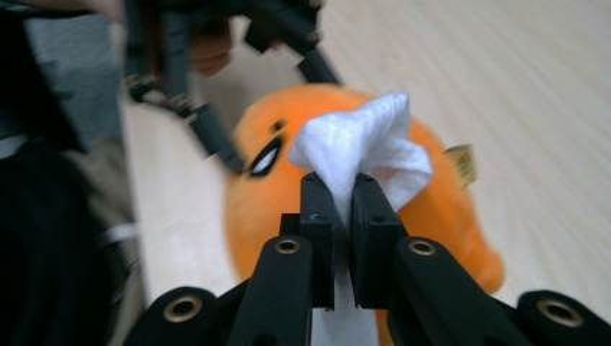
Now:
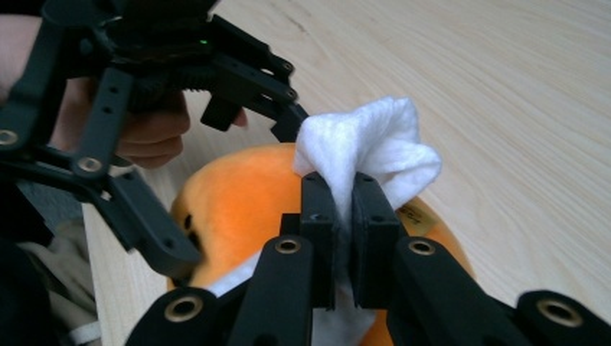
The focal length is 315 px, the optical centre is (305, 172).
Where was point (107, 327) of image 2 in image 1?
[143, 224]
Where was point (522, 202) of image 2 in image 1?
[515, 177]
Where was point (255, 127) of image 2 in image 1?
[284, 73]
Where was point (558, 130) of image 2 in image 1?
[569, 117]
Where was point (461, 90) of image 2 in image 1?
[486, 65]
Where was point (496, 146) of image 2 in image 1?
[505, 124]
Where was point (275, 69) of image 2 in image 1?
moved
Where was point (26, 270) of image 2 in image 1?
[72, 172]
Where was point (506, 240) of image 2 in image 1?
[491, 207]
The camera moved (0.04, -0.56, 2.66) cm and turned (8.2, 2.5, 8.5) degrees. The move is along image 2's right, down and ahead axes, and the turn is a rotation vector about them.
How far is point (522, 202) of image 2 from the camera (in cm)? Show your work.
In image 1: (515, 177)
Lens distortion: small
Without the rotation = (515, 177) rotated by (-8.2, -2.5, -8.5) degrees = (499, 192)
Parallax in x = 499 − 522 = -23 px
Pixels from centre = 499 − 305 = 194 px
Depth = (focal length × move right − pixels from centre × move ahead) / parallax = (315 × 0.04 − 194 × 2.66) / (-23) = (12.6 − 516.04) / (-23) = -503.44 / (-23) = 21.9 cm
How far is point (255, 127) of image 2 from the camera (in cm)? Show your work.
In image 1: (284, 73)
Lens distortion: small
Without the rotation = (284, 73) rotated by (-8.2, -2.5, -8.5) degrees = (260, 125)
Parallax in x = 260 − 255 = 5 px, too small to triangulate
Depth by eye ≈ 27.6 cm
